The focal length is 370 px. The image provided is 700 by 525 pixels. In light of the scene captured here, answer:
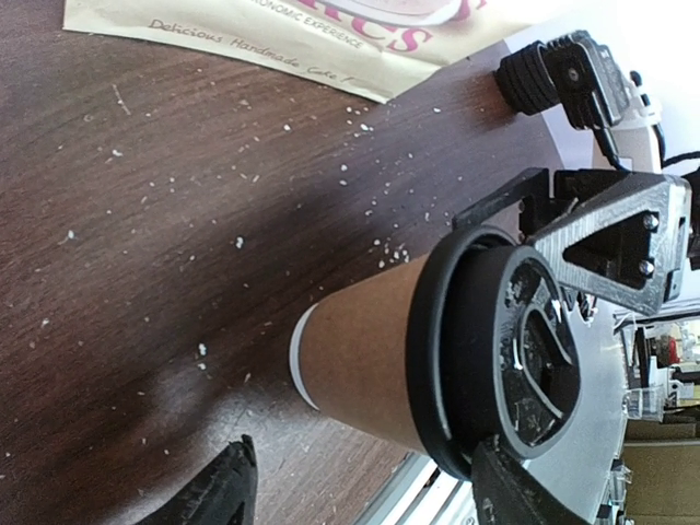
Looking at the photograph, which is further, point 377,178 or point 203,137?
point 377,178

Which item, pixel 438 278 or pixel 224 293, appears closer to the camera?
pixel 438 278

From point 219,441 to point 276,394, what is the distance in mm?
34

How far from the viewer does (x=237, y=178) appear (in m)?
0.164

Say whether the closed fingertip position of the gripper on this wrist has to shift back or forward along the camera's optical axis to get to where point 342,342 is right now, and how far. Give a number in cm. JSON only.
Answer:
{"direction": "forward", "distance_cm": 3.6}

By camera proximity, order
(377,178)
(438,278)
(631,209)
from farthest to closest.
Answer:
(377,178) → (631,209) → (438,278)

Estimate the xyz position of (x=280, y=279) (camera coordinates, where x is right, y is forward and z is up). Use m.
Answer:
(-0.038, 0.172, -0.003)

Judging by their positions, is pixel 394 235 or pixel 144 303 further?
pixel 394 235

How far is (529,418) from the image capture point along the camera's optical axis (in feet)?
0.327

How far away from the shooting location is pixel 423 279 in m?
0.101

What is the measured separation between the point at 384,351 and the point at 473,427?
0.034 metres

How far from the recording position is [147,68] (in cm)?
13.7

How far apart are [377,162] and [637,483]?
294.6 centimetres

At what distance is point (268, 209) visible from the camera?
0.568 ft

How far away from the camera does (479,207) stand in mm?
196

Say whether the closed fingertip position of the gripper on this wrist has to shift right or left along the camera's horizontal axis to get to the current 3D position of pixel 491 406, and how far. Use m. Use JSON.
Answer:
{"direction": "right", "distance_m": 0.032}

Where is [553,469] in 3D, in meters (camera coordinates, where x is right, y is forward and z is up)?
(0.225, 0.346, -0.229)

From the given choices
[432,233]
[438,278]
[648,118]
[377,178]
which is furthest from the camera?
[432,233]

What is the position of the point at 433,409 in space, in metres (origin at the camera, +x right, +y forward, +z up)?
(0.019, 0.089, -0.035)

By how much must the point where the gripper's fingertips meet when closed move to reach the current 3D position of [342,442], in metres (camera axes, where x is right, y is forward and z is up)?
(-0.010, 0.084, -0.035)

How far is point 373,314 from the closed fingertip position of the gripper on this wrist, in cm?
4.7

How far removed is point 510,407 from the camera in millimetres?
92

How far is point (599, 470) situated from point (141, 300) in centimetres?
71.9

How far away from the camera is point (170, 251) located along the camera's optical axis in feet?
0.454

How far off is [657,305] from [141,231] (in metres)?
0.233

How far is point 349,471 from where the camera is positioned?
176 millimetres

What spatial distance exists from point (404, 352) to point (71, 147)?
15.0 cm
